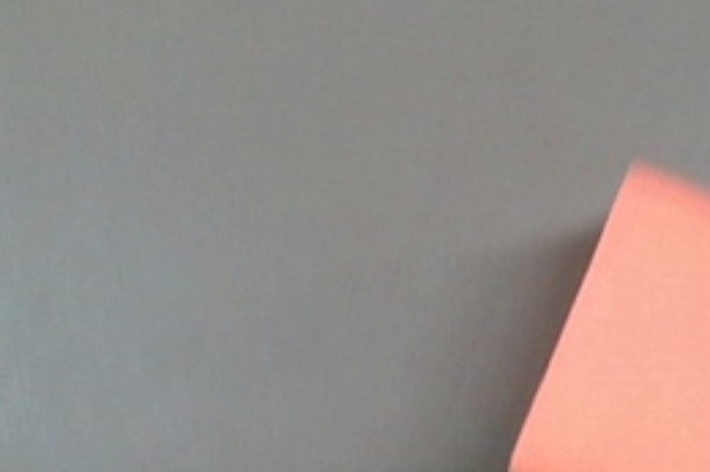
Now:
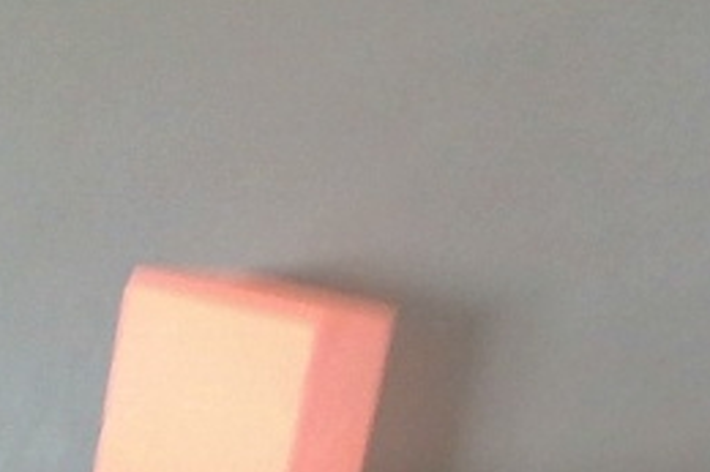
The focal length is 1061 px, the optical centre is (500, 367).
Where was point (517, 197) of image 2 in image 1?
out of view
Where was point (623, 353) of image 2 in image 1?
out of view
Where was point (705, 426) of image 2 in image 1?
out of view
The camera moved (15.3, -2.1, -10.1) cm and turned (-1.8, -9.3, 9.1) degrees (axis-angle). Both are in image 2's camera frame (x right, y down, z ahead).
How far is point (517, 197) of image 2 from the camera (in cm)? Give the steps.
Same point in image 1: out of view, so can't triangulate
Estimated depth: about 32.6 cm
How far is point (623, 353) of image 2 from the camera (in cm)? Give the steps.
Same point in image 1: out of view, so can't triangulate
Estimated depth: about 32.0 cm
